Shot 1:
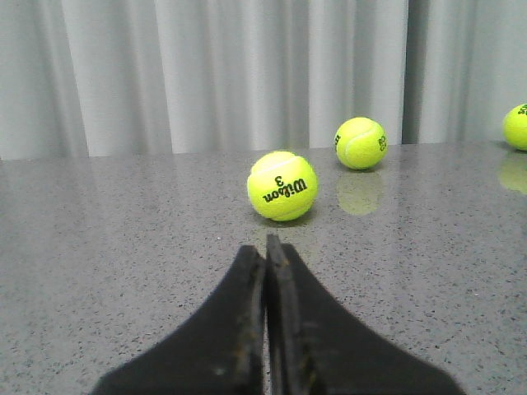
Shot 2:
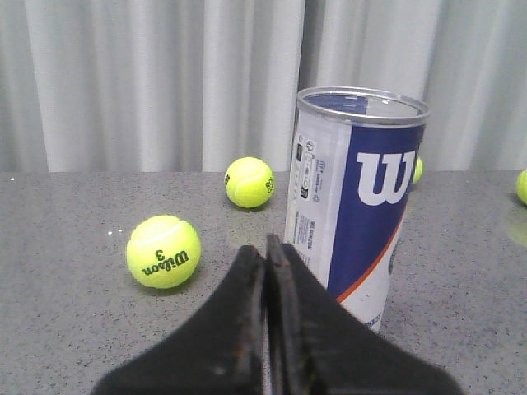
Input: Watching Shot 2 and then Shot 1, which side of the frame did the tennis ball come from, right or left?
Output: left
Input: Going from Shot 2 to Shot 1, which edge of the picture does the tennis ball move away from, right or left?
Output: left
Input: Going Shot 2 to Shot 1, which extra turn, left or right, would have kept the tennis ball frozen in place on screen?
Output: right
